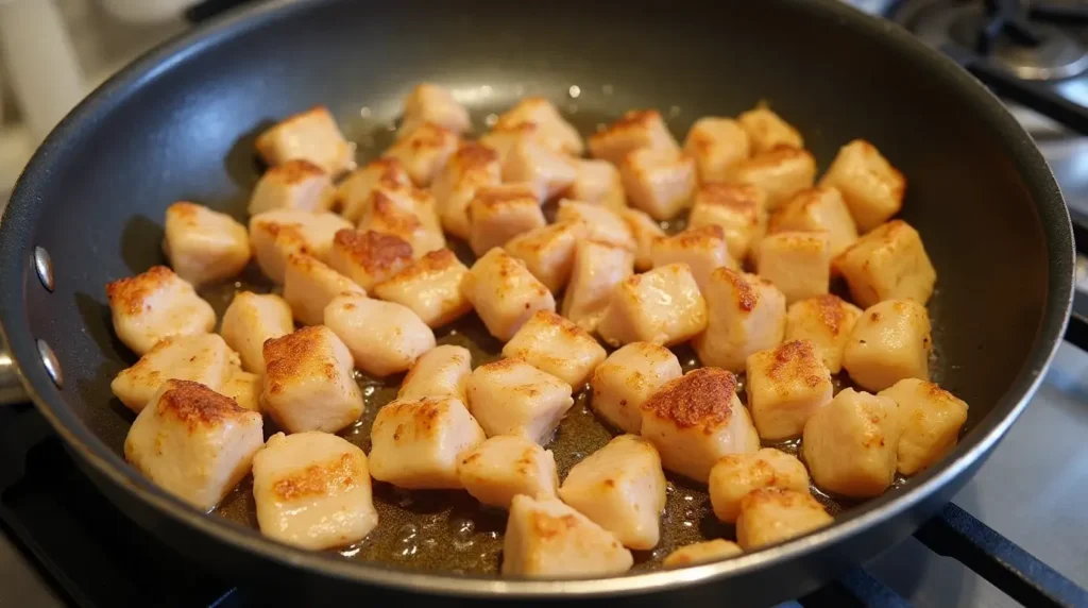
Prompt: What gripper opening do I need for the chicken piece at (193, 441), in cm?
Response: 3 centimetres.

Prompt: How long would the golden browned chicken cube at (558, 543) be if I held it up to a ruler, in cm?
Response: 3 centimetres.

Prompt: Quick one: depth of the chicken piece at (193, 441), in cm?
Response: 35 centimetres.

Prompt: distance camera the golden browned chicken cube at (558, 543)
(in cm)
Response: 32 centimetres.

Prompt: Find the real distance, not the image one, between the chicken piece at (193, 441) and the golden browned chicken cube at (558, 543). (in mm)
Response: 95 millimetres.

